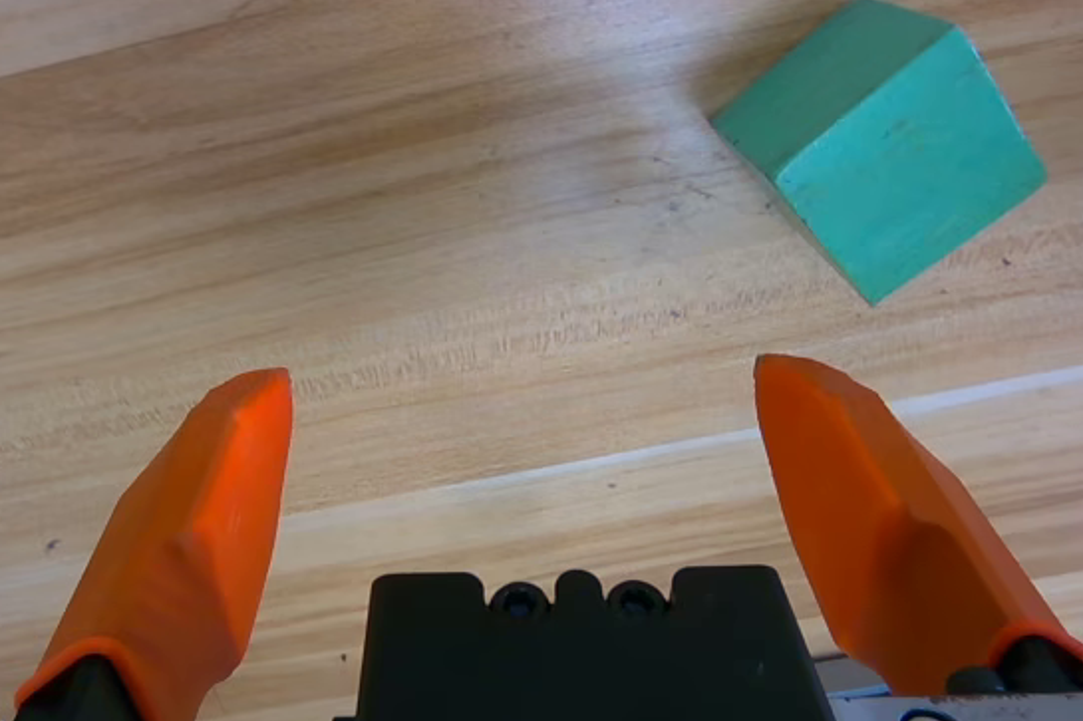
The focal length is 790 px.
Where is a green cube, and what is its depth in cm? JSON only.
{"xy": [881, 144], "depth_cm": 14.6}
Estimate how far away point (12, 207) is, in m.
0.188
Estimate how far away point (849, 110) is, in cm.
14.3
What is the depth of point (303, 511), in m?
0.243
